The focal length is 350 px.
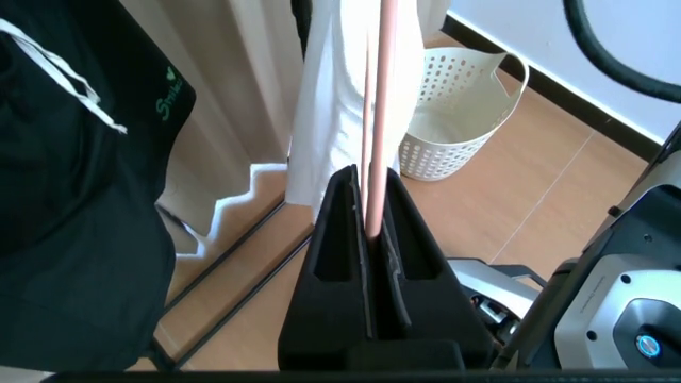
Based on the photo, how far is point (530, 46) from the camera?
1.441 meters

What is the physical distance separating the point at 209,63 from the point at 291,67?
27.4 cm

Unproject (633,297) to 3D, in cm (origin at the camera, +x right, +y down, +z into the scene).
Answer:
(26.2, 9.3, 30.1)

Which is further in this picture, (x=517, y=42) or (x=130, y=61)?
(x=517, y=42)

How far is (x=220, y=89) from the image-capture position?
0.908 m

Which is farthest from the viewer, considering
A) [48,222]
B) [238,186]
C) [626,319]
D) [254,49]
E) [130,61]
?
[238,186]

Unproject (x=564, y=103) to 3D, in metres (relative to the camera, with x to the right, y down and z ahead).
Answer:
(0.995, -0.385, 1.493)

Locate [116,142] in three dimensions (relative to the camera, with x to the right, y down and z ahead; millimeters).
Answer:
(-301, -69, 473)

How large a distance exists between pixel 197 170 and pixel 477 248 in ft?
3.280

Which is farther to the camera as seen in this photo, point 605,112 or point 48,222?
point 605,112

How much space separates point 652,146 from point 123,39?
178.1 cm

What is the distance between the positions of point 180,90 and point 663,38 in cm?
147.8

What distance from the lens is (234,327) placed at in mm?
1143

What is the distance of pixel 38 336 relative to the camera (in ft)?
1.341

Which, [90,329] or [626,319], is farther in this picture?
[90,329]

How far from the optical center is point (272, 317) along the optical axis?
1.152 m

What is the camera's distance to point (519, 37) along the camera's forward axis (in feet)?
4.750

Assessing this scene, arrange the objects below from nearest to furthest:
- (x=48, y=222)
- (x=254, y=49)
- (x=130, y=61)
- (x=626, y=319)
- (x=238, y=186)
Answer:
(x=626, y=319) → (x=48, y=222) → (x=130, y=61) → (x=254, y=49) → (x=238, y=186)

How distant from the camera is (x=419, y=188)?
4.459ft

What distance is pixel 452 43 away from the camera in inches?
65.51

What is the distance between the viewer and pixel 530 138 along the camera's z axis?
4.774 ft

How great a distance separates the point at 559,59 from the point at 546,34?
0.378 ft

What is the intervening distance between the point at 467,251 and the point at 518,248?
19.3 cm
